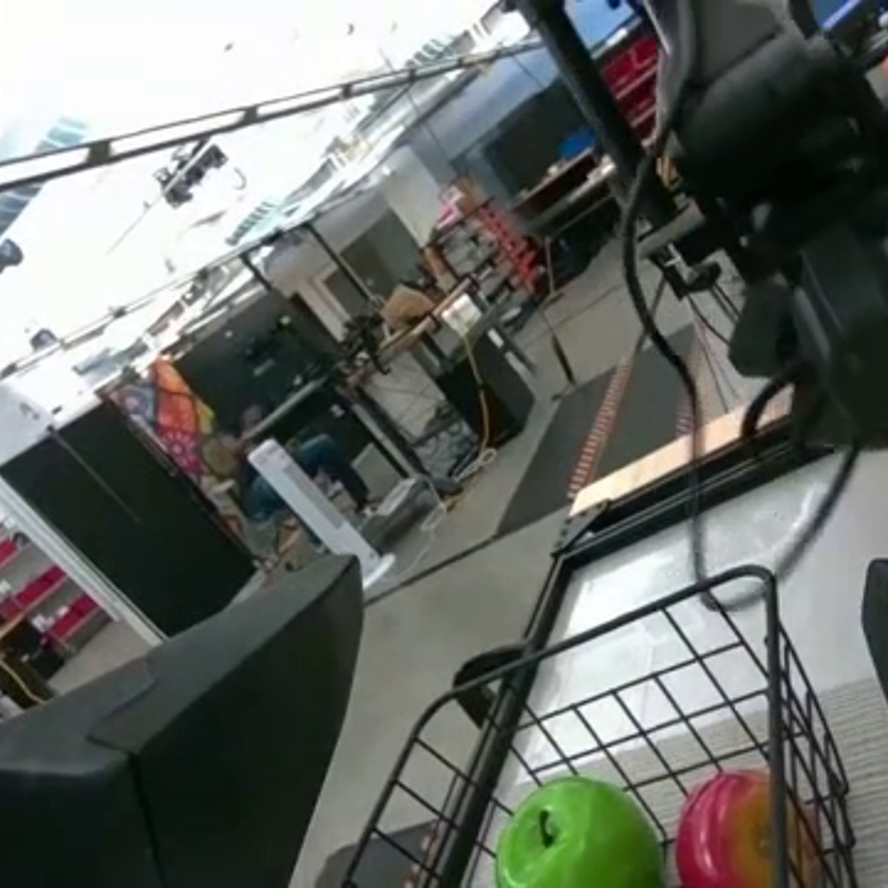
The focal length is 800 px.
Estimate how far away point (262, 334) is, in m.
4.07
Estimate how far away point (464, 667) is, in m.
0.67
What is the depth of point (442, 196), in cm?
518.5
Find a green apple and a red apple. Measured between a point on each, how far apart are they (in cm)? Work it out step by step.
Green apple: pixel (578, 839), depth ≈ 37.4 cm
Red apple: pixel (726, 815), depth ≈ 34.3 cm
Offset across the image ≈ 6.8 cm
Depth offset = 37.4 - 34.3 = 3.1 cm
Distance = √(offset across the image² + depth offset²) = √(6.8² + 3.1²) = 7.5 cm
